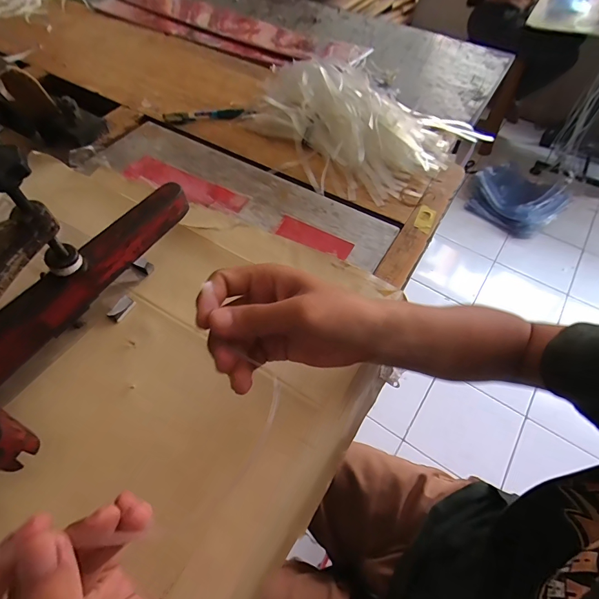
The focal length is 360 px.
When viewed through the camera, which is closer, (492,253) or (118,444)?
(118,444)

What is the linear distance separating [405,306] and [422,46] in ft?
2.443

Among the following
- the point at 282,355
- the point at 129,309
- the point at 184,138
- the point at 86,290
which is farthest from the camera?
the point at 184,138

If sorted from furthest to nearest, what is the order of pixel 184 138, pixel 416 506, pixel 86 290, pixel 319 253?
pixel 184 138 > pixel 416 506 > pixel 319 253 > pixel 86 290

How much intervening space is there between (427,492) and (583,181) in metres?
2.485

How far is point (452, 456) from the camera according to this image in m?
1.192

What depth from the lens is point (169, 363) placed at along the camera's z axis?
0.321 m

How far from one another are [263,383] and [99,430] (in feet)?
0.440

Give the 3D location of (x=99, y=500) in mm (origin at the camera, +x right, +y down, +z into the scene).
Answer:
(-142, 142, 256)

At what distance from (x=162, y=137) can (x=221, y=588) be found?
52.7 centimetres

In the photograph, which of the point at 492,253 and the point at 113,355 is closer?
the point at 113,355

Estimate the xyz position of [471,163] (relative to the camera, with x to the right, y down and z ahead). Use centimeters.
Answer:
(109.7, -86.6, 230.9)

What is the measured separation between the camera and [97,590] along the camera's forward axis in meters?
0.185

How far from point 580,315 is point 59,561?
227.3 cm

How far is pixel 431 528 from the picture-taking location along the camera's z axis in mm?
413

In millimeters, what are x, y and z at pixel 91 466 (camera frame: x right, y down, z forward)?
(-155, 125, 271)

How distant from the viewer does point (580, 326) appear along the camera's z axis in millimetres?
345

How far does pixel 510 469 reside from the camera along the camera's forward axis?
1134mm

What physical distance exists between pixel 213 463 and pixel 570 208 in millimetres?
2411

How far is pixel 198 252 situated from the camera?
0.394 meters

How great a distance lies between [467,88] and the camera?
0.676 m

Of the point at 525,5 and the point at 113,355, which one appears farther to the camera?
the point at 525,5

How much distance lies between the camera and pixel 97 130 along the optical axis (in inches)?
20.23
